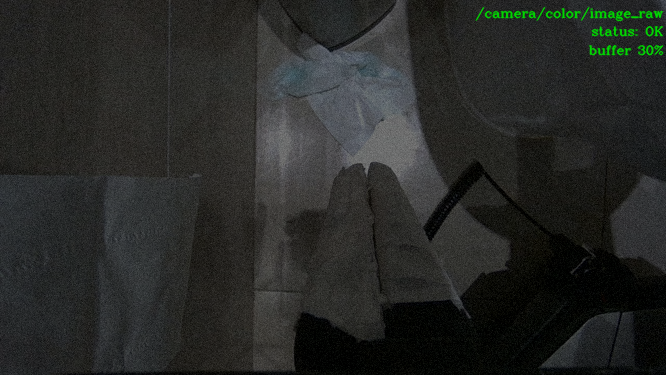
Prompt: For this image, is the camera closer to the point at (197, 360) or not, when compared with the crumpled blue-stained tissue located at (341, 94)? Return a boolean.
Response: true

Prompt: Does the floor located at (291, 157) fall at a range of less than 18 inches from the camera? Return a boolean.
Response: false

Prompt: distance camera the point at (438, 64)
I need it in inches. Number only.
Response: 23.2

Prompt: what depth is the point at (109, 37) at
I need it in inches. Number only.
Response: 9.7

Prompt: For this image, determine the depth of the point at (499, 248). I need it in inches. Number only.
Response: 23.5

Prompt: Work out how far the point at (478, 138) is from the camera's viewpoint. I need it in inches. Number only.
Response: 23.2

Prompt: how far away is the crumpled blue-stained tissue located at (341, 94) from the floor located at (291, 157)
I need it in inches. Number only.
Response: 5.6

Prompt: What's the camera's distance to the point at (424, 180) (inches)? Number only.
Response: 23.5

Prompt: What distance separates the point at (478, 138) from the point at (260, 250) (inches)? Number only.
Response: 17.4

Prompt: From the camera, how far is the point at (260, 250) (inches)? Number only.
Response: 24.1

